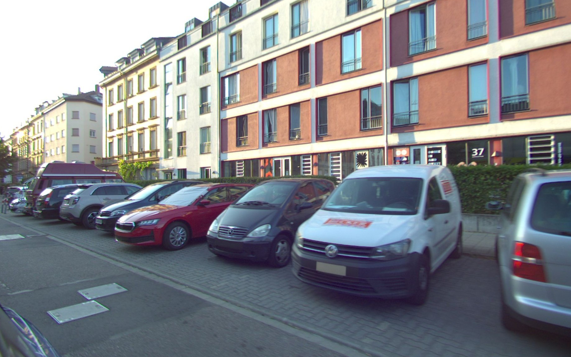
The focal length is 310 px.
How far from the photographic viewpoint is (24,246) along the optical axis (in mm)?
7662

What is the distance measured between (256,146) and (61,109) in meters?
51.7

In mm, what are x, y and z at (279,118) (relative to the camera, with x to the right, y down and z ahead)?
(-419, -4158, 22172)

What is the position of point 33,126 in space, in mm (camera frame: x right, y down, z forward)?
(-57452, -11572, 70246)

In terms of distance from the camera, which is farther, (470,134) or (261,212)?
(470,134)

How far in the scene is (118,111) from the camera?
40.2 metres

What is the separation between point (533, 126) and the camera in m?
13.1

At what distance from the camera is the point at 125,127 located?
1517 inches

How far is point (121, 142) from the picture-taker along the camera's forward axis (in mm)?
39425

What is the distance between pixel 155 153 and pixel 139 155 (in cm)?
404

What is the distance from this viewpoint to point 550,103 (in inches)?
505

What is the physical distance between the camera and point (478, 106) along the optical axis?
14.5m

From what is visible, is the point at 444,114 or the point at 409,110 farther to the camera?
the point at 409,110

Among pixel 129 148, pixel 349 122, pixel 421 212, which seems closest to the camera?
pixel 421 212

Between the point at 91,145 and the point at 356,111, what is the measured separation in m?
54.7

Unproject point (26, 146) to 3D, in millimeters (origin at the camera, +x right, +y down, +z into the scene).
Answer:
(-62175, -7593, 73987)

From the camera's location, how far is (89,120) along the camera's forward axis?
5586cm

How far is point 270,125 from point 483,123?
14279 mm

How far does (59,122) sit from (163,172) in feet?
130

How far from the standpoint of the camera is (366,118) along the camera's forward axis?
17997 mm

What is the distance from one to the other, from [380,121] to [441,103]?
10.4 ft

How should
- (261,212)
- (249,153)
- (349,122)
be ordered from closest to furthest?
(261,212)
(349,122)
(249,153)
